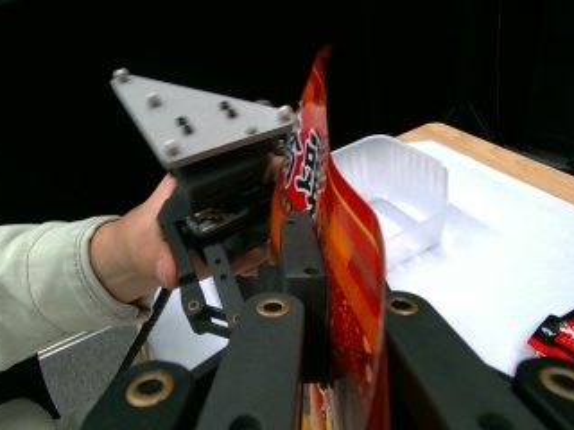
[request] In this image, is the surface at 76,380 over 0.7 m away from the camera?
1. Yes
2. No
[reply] 1. Yes
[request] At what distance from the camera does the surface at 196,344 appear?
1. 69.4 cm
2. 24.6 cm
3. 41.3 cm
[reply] 3. 41.3 cm
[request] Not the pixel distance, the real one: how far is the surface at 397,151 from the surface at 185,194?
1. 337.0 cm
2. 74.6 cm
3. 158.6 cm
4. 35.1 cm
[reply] 4. 35.1 cm
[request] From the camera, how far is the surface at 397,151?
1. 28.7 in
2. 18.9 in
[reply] 2. 18.9 in
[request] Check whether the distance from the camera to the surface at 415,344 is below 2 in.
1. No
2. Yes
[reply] 1. No
